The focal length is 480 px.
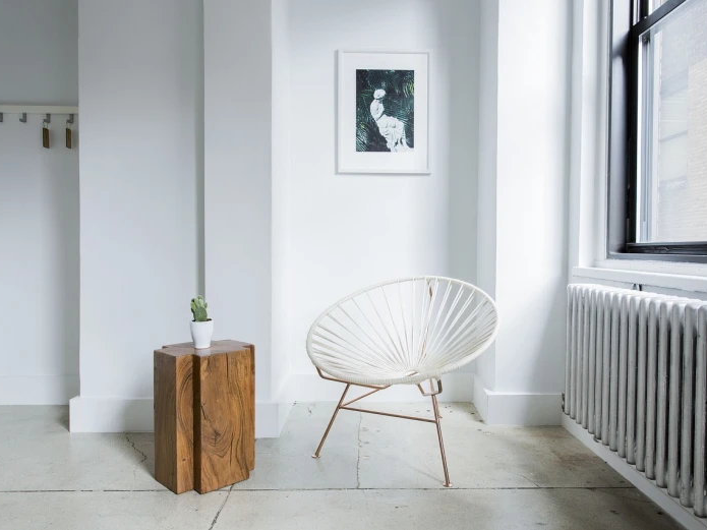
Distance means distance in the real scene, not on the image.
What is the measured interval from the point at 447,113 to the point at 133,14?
1.71 meters

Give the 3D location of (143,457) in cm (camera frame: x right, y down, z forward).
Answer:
(-90, 83, 209)

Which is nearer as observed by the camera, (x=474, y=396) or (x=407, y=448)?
(x=407, y=448)

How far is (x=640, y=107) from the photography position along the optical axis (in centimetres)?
216

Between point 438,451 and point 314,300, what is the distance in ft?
3.75

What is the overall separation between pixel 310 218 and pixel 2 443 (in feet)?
6.03

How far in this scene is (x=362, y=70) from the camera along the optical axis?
2810mm

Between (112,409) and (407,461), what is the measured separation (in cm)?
145

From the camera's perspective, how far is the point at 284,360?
2.68 meters

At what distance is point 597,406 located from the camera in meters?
1.85

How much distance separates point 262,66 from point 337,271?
3.86 ft

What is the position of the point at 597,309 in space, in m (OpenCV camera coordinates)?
(0.96, 0.18, 1.86)

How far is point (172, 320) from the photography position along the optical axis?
2.40 meters

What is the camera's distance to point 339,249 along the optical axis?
9.36 ft

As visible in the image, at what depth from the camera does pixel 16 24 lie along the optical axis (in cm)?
277

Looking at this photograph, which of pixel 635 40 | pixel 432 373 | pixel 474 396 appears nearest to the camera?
pixel 432 373

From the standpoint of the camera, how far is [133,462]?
6.70 feet

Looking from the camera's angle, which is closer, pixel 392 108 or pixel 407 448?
pixel 407 448

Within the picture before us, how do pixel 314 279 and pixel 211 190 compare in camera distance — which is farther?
pixel 314 279

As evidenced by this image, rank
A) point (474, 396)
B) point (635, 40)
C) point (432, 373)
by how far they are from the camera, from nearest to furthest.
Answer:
1. point (432, 373)
2. point (635, 40)
3. point (474, 396)

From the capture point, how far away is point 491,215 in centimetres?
252

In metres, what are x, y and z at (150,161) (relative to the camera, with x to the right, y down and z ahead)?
(-1.00, -0.51, 2.40)

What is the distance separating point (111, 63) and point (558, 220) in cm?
236
